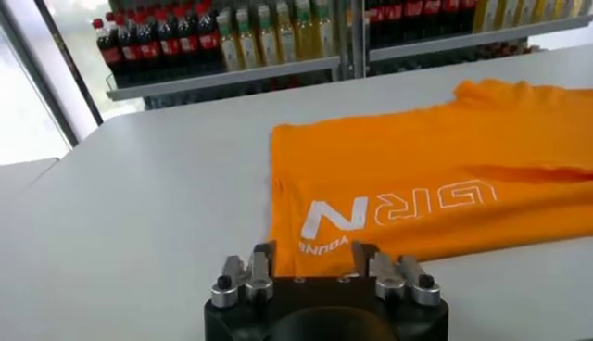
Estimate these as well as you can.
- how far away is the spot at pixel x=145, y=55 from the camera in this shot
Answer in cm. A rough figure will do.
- ~109cm
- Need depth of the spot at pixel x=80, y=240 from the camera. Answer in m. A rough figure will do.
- ~0.35m
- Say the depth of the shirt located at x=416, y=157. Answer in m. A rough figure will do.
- ~0.40m
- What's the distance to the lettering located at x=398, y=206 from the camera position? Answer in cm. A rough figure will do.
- ~32cm
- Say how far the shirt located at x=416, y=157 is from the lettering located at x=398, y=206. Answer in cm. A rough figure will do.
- ~11cm
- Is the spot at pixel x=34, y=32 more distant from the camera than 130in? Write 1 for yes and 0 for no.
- 0
